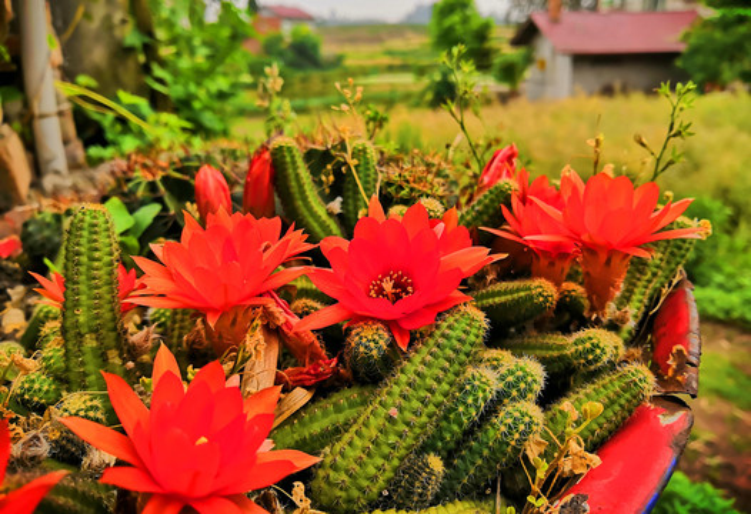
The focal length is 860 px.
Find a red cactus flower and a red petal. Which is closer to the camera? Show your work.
Red cactus flower: at (396, 270), depth ≈ 27.9 cm
Red petal: at (103, 439), depth ≈ 22.1 cm
Comparison: 22.1 < 27.9
Closer: red petal
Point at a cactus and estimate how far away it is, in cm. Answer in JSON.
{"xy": [92, 300], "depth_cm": 27.4}
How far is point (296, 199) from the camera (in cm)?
33.6
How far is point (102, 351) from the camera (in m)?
0.28
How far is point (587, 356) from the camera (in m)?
0.29
